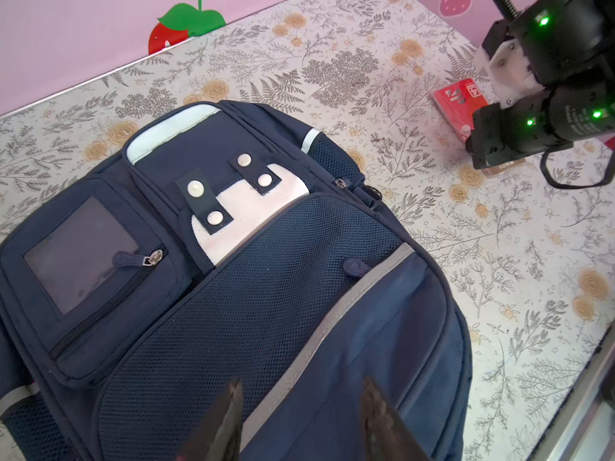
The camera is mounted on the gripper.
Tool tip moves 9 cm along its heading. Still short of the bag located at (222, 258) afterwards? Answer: yes
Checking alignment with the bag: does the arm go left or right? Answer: left
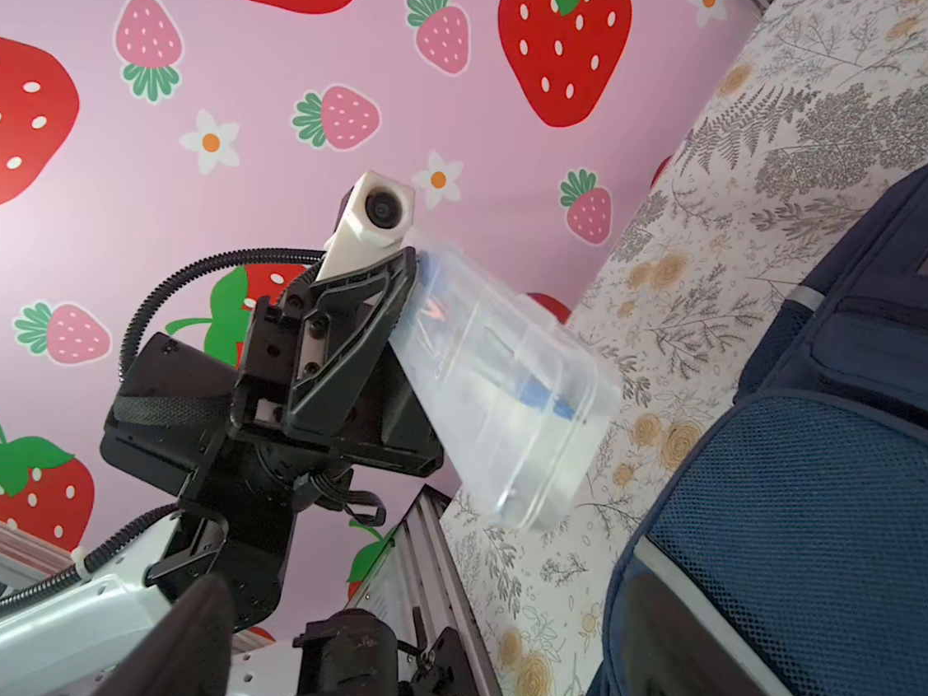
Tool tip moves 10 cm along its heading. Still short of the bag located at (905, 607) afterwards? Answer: no
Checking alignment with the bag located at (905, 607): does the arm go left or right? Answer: right
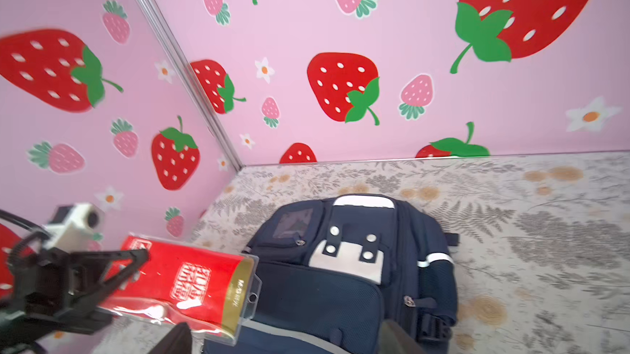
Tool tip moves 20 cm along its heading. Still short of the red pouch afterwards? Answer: no
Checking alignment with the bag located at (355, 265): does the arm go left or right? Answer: right
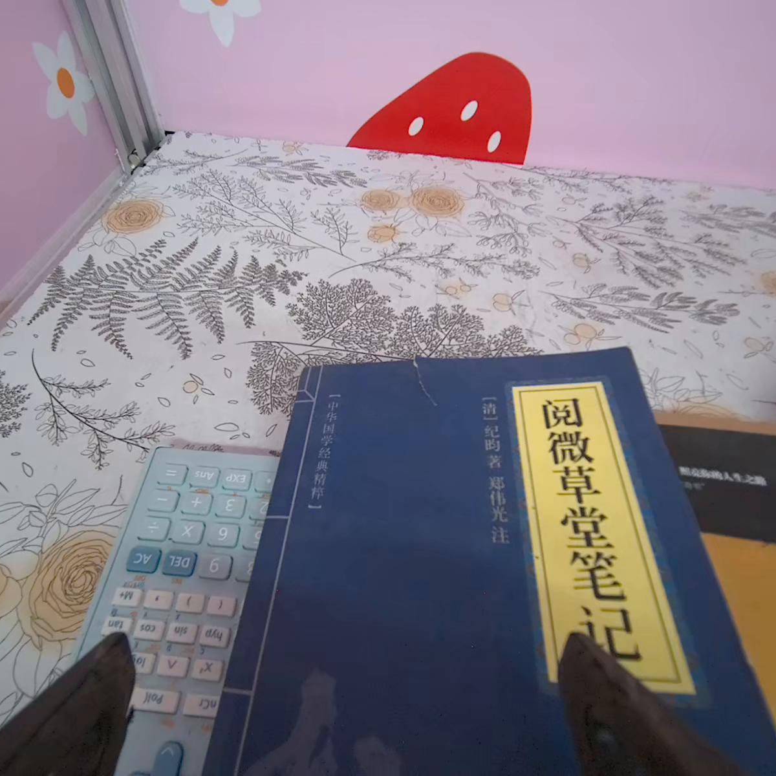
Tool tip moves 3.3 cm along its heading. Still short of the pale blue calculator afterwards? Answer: yes
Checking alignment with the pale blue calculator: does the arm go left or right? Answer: left
